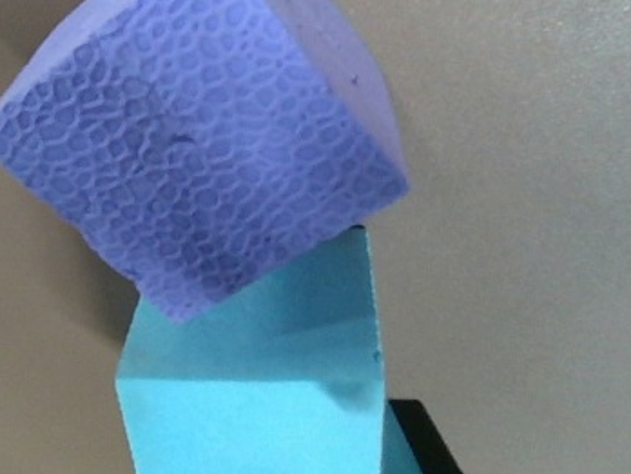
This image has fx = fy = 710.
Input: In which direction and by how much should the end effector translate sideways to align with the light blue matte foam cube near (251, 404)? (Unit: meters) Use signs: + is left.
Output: -0.017
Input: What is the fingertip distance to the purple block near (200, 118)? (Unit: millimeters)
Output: 83
